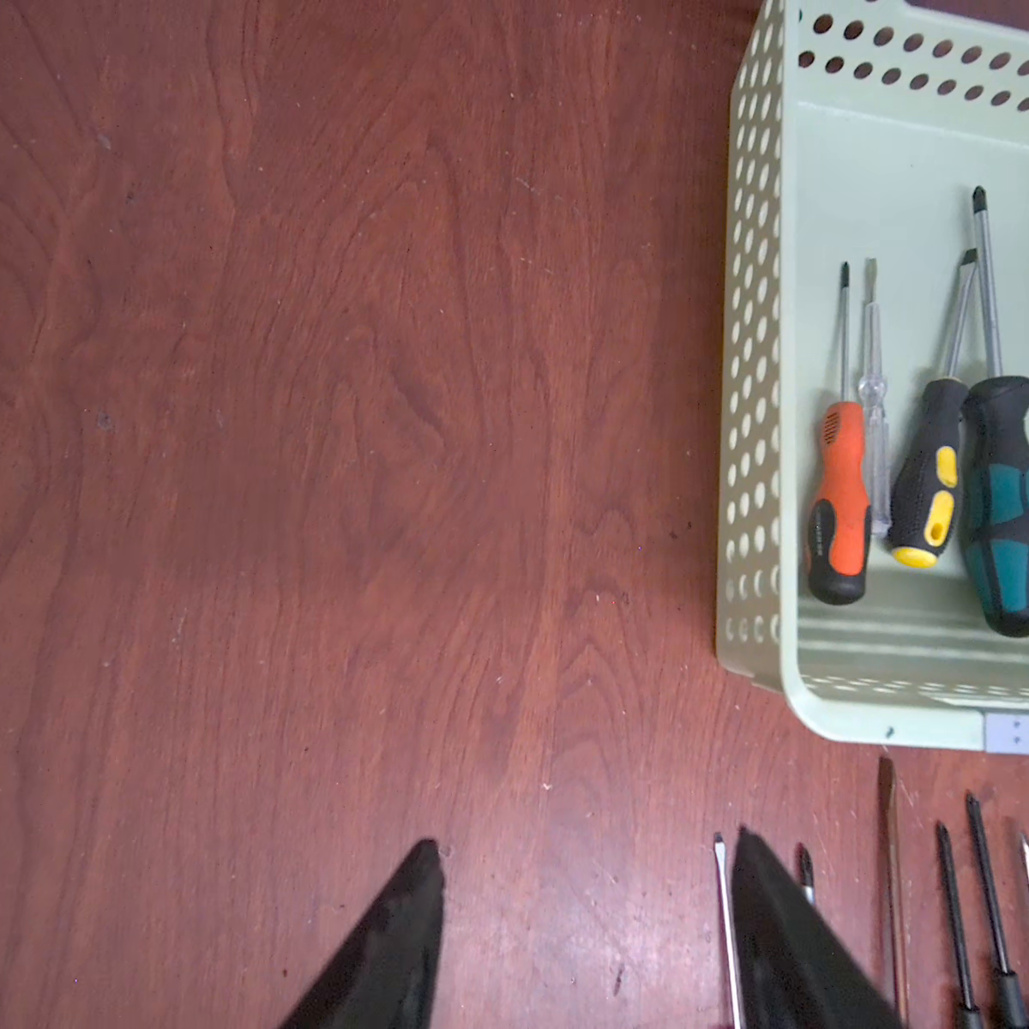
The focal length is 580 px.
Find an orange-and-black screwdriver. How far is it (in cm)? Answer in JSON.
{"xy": [837, 530], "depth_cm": 24.3}
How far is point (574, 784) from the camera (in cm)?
23.7
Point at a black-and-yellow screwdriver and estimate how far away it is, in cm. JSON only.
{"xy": [928, 477], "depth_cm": 25.4}
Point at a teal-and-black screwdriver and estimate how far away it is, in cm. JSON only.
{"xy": [1008, 538], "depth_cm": 24.7}
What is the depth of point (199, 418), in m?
0.240
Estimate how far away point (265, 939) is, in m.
0.214
